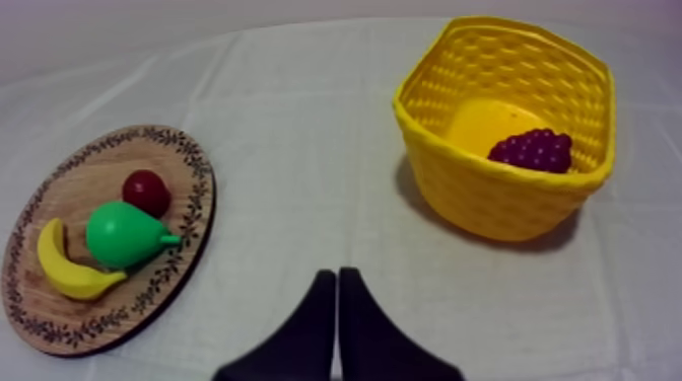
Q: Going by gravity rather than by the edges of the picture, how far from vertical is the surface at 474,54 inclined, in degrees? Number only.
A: 15
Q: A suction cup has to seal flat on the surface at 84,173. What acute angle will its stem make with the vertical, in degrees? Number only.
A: 2
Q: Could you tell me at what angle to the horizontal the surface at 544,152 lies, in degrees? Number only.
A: 8
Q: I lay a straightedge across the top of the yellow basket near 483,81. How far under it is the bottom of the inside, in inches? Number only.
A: 3.9
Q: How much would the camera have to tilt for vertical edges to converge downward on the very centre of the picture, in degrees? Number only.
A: 39
